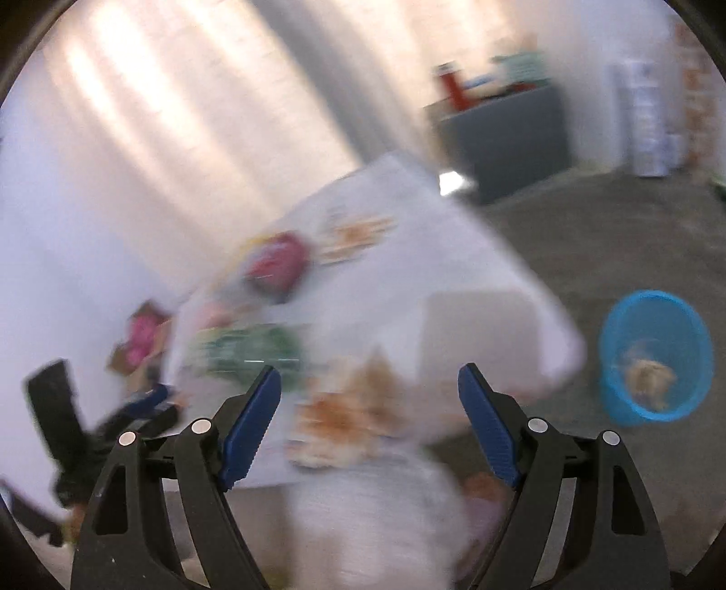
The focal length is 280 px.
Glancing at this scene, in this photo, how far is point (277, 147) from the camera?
941 millimetres

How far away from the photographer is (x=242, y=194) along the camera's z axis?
106.5 centimetres

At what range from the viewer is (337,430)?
0.219 meters

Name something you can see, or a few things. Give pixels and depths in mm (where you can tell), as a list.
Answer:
- grey floor (589, 236): 671 mm
- blue bin (656, 358)

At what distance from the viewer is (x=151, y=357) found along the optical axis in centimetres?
97.7

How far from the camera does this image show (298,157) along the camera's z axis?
0.989 metres

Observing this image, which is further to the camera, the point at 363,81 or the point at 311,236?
the point at 363,81

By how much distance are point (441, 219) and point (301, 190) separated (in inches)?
35.81

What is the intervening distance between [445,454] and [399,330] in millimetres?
121

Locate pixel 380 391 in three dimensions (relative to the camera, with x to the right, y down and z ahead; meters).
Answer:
(0.008, 0.077, 0.224)

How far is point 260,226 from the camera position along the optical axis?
119.3 cm

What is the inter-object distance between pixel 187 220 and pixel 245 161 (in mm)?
429

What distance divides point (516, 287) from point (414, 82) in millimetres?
1070

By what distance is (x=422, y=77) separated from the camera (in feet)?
2.846

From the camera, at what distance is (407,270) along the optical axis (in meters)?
0.304

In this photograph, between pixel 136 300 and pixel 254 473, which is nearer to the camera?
pixel 254 473

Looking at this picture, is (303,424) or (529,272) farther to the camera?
(529,272)

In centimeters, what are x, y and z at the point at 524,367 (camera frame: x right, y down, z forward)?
(11.0, 5.0, 17.6)
